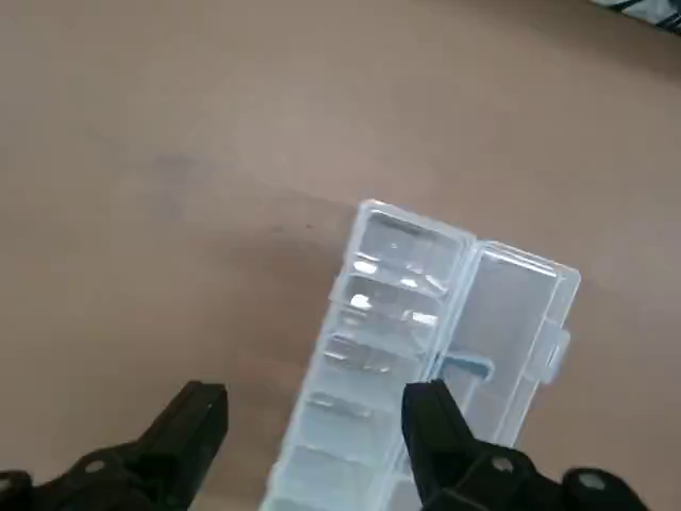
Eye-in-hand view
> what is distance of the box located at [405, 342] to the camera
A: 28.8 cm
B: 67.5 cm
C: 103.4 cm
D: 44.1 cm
D
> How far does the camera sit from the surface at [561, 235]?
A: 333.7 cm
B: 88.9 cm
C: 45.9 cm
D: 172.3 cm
C
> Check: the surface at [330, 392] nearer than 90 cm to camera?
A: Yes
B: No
A
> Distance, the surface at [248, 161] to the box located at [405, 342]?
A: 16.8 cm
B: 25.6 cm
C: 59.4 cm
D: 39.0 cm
B
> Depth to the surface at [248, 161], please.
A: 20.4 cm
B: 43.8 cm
B
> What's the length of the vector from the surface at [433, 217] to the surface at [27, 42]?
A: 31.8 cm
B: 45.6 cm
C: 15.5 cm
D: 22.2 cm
B
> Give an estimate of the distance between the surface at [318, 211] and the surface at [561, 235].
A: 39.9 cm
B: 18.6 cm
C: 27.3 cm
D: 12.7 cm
C
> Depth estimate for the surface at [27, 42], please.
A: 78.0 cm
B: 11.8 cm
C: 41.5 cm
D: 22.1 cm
C
